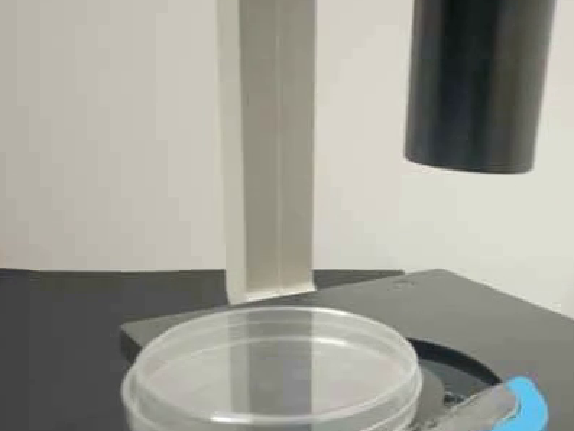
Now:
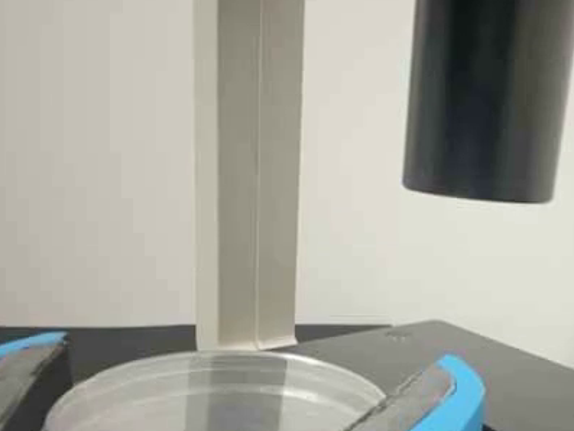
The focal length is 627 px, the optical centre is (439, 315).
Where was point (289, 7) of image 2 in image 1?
[302, 0]
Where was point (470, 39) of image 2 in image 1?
[460, 39]
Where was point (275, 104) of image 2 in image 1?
[293, 87]
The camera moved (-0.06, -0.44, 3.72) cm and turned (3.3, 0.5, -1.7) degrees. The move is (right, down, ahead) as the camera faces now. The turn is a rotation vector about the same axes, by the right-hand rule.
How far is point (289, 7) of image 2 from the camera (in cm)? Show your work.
Match in image 1: (302, 0)
Lens distortion: small
With the camera's turn undone = (302, 0) rotated by (-3.3, -0.5, 1.7) degrees = (309, 40)
Disparity in y = 40 - 7 = 33 px
Pixels from centre = 40 - 315 = -275 px
Depth = (focal length · move down - pixels from centre · move ahead) / disparity = (627 · (-0.44) - (-275) · 3.72) / 33 = (-275.88 - (-1023)) / 33 = 747.12 / 33 = 22.6 cm
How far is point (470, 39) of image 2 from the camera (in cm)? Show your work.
Match in image 1: (460, 39)
Lens distortion: small
With the camera's turn undone = (460, 39) rotated by (-3.3, -0.5, 1.7) degrees = (462, 82)
Disparity in y = 82 - 39 = 43 px
Pixels from centre = 82 - 315 = -233 px
Depth = (focal length · move down - pixels from centre · move ahead) / disparity = (627 · (-0.44) - (-233) · 3.72) / 43 = (-275.88 - (-866.76)) / 43 = 590.88 / 43 = 13.7 cm
